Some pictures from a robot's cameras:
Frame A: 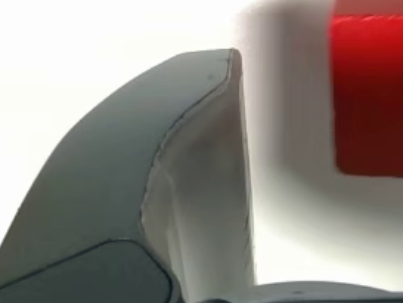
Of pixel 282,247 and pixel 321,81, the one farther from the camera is pixel 282,247.
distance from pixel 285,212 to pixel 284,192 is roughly 0.9 centimeters
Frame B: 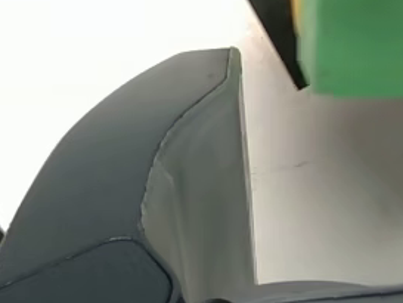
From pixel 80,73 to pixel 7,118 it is 4.4 centimeters.
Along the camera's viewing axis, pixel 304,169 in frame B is 28.8 centimeters out.
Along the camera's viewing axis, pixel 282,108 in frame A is 17.6 centimeters out.
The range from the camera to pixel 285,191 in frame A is 19.4 centimeters.
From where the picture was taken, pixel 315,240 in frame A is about 20.2 centimeters away.
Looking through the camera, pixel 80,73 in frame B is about 27.3 centimeters away.
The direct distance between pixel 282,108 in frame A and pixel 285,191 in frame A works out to 3.2 centimeters.
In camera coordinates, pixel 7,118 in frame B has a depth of 28.5 centimeters.
